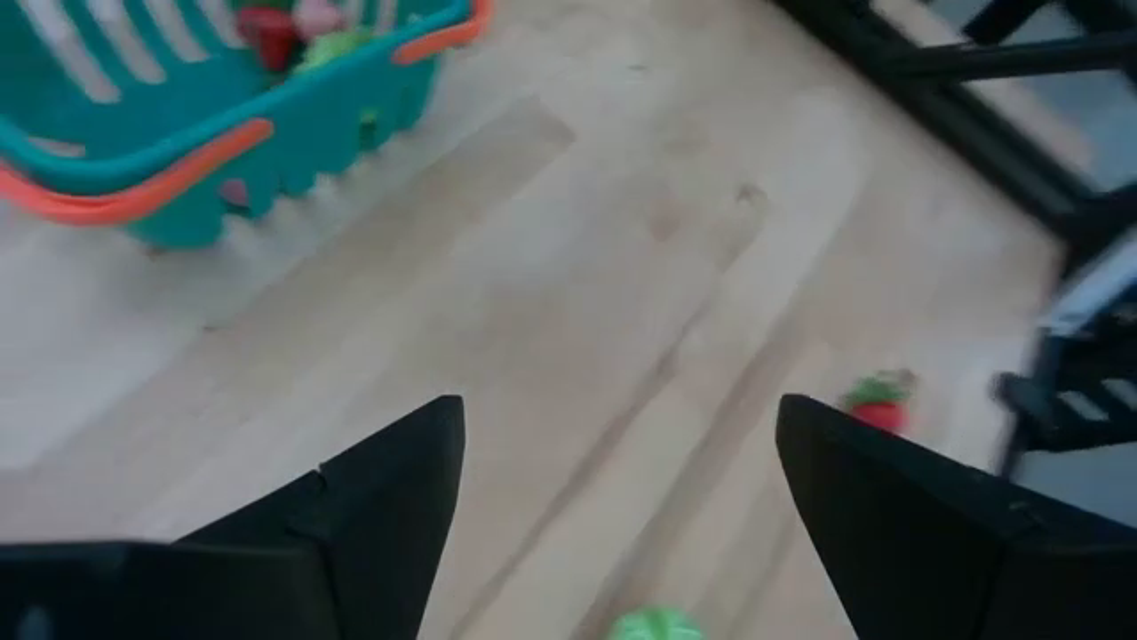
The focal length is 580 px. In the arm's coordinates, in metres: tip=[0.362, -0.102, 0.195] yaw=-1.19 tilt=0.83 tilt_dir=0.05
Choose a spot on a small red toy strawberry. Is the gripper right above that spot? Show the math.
Small red toy strawberry: at (874, 402)
Spot straight below the gripper: (460, 522)
Gap right in the image ≈ 0.250 m
Gap up in the image ≈ 0.076 m
Image right, in the arm's axes = (cos(yaw), sin(yaw)) = (cos(-1.19), sin(-1.19)) = (0.372, -0.928)
Image up, in the arm's axes = (-sin(yaw), cos(yaw)) = (0.928, 0.372)
Move = gap right × image right + gap up × image up = 0.250 × (0.372, -0.928) + 0.076 × (0.928, 0.372) = (0.164, -0.204) m
New position = tip + move = (0.362, -0.102) + (0.164, -0.204) = (0.526, -0.306) m
Distance to move = √(0.164² + (-0.204)²) = 0.262 m
Lined up (within 0.02 m)? 0.262 ≥ 0.02, so no
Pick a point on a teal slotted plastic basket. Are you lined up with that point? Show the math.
Teal slotted plastic basket: at (199, 130)
Spot straight below the gripper: (460, 522)
Gap right in the image ≈ -0.124 m
Gap up in the image ≈ 0.128 m
Image right, in the arm's axes = (cos(yaw), sin(yaw)) = (cos(-1.19), sin(-1.19)) = (0.372, -0.928)
Image up, in the arm's axes = (-sin(yaw), cos(yaw)) = (0.928, 0.372)
Move = gap right × image right + gap up × image up = -0.124 × (0.372, -0.928) + 0.128 × (0.928, 0.372) = (0.073, 0.163) m
New position = tip + move = (0.362, -0.102) + (0.073, 0.163) = (0.435, 0.061) m
Distance to move = √(0.073² + 0.163²) = 0.179 m
Lined up (within 0.02 m)? 0.179 ≥ 0.02, so no
